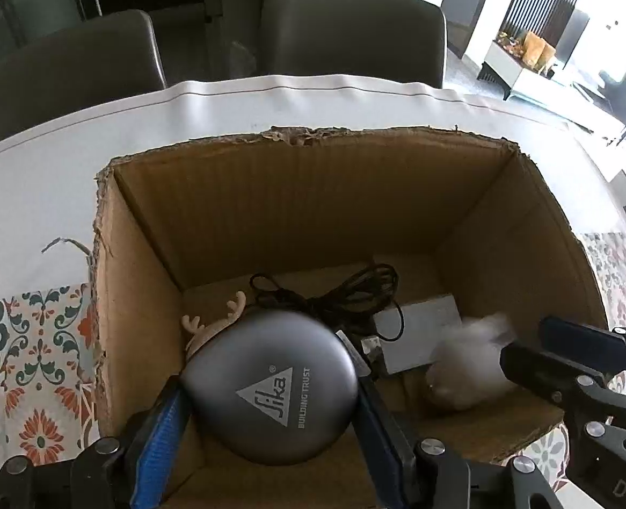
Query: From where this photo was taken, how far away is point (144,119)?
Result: 36.3 cm, roughly.
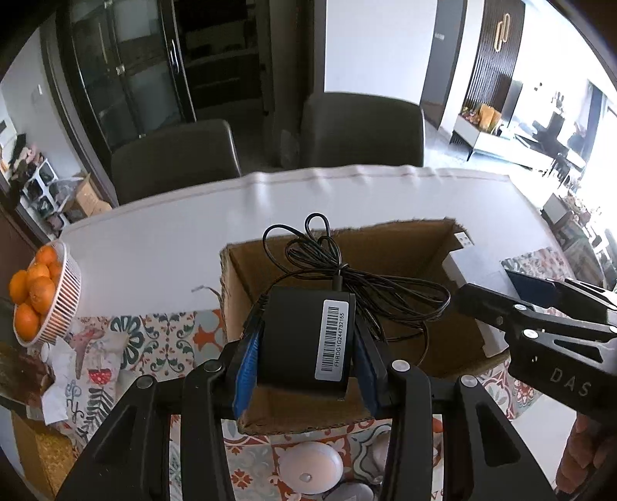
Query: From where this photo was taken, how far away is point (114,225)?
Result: 42.4 cm, roughly.
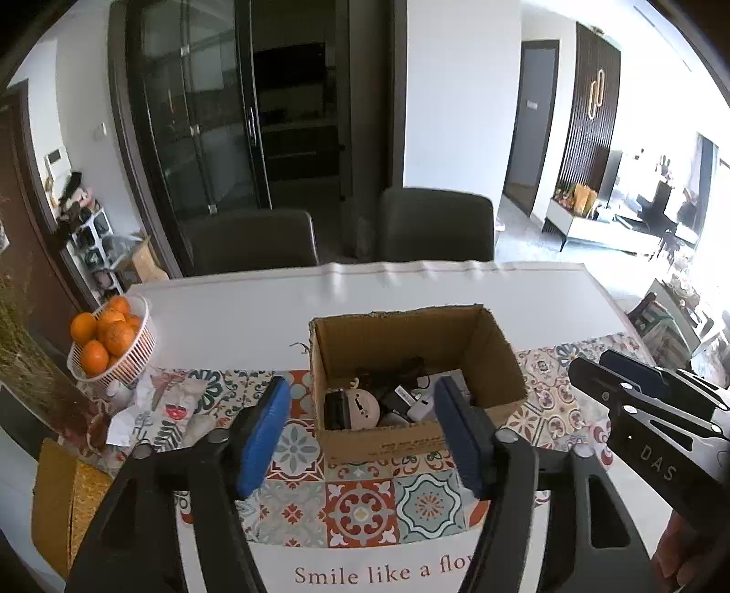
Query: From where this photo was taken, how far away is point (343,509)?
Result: 30.8 cm, roughly.
